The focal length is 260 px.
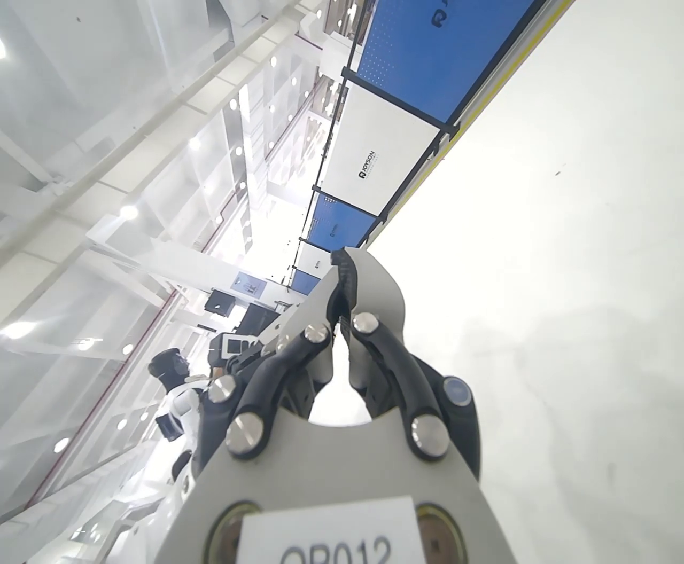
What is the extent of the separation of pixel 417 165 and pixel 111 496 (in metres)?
11.123

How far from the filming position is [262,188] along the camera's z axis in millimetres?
8486

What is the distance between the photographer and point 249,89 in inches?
290.59

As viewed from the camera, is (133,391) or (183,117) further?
(133,391)

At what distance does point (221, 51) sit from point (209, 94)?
1722mm

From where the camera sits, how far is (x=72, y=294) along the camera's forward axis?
519.6cm

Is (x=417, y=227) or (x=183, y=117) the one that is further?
(x=183, y=117)

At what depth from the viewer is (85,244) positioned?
15.542 ft

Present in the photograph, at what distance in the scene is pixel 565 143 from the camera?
18.4 centimetres

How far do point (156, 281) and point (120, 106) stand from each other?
4.376 meters

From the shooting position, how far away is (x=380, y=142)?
95.65 inches

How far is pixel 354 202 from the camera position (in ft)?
10.392

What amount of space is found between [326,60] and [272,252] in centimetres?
726.6

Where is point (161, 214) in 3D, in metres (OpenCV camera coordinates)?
(-4.930, -1.435, 6.298)

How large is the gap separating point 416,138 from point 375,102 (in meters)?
0.503

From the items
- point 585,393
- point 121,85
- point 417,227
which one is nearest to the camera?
point 585,393

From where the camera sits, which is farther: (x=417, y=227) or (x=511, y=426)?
(x=417, y=227)

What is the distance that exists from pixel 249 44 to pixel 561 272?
10.251m

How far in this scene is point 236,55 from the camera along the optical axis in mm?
6950

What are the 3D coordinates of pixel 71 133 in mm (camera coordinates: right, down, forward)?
(-5534, -2714, 4716)

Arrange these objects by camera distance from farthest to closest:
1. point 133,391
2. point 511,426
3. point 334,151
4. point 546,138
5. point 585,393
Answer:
1. point 133,391
2. point 334,151
3. point 546,138
4. point 511,426
5. point 585,393

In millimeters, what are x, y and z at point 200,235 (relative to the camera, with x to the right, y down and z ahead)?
(-4691, -1084, 7630)

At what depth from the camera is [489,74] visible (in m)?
1.834
